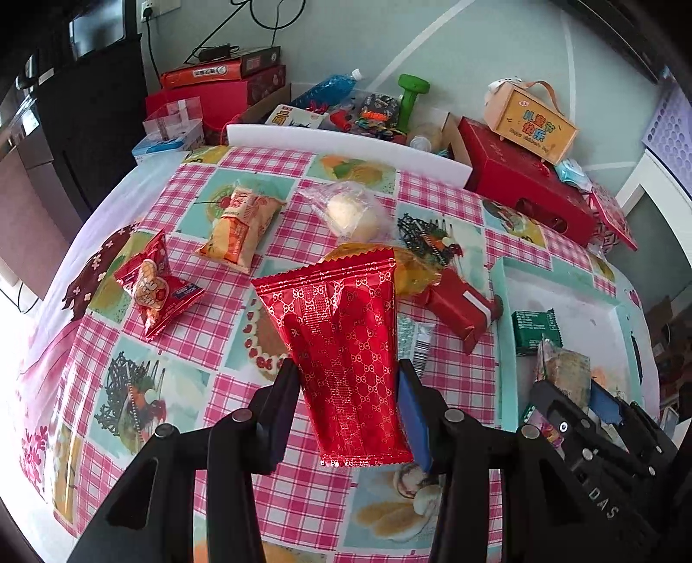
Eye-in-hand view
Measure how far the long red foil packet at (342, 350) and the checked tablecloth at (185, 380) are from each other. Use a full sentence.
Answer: The 3D distance between the long red foil packet at (342, 350) and the checked tablecloth at (185, 380) comes to 158 mm.
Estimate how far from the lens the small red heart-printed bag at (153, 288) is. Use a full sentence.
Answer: The photo places the small red heart-printed bag at (153, 288) at a depth of 178 mm.
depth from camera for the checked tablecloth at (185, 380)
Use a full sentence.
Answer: Relative to the camera, the checked tablecloth at (185, 380) sits at a depth of 186 mm.
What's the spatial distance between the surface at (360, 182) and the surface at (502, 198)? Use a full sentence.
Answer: The estimated distance from the surface at (502, 198) to the surface at (360, 182) is 285 mm.
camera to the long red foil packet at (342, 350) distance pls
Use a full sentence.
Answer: The estimated depth of the long red foil packet at (342, 350) from the camera is 113 mm.
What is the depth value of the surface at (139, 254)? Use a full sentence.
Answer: From where the picture was taken, the surface at (139, 254) is about 189 mm away.
